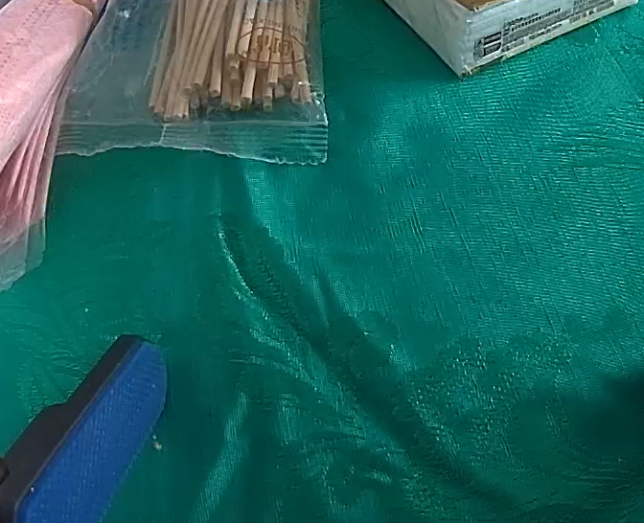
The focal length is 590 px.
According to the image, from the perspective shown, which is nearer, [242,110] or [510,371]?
[510,371]

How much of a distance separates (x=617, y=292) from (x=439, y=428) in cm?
4.8

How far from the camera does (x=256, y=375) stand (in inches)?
4.56

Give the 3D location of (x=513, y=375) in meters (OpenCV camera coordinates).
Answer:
(0.036, 0.023, 0.109)

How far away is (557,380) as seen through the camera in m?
0.11

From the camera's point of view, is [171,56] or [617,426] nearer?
[617,426]

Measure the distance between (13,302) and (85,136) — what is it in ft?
0.16

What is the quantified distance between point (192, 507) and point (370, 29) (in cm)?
13.2

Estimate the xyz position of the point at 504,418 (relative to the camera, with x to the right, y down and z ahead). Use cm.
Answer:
(3.3, 3.0, 10.6)

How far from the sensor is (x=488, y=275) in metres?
0.12

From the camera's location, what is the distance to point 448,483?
101 mm

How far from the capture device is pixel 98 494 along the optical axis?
0.09m

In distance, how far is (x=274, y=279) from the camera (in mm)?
125

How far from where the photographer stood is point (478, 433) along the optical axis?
105 mm

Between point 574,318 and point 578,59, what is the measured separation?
7.9cm

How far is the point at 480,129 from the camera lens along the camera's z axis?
0.454 ft

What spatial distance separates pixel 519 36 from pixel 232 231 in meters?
0.09

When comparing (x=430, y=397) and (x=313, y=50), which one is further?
(x=313, y=50)

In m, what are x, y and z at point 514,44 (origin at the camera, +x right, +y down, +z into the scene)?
(0.051, -0.058, 0.145)

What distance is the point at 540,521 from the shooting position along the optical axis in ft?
0.31

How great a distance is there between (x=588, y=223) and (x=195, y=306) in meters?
0.09
